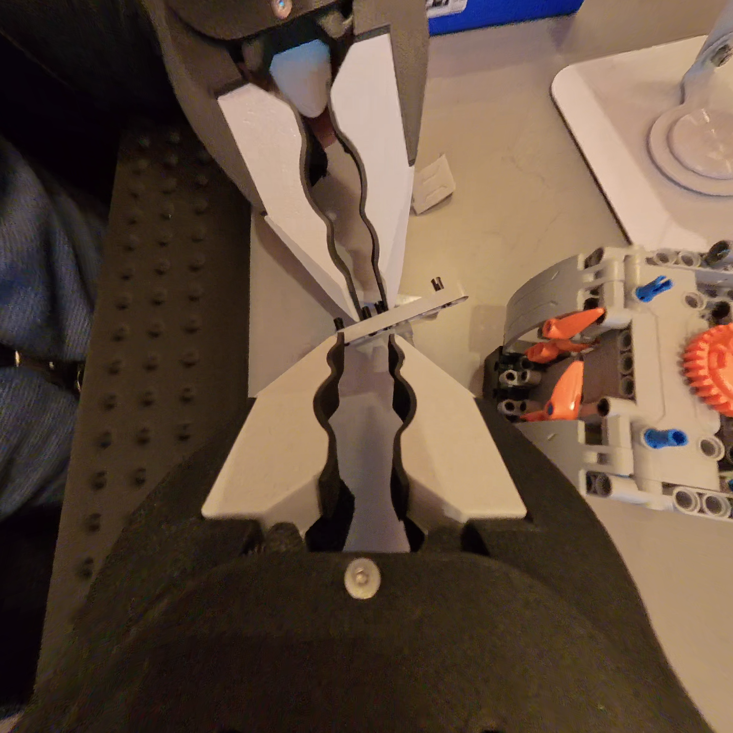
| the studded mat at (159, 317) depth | 7.6 inches. |
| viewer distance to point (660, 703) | 1.6 inches. |
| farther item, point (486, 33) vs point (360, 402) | Point (486, 33). |
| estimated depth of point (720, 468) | 4.0 inches. |
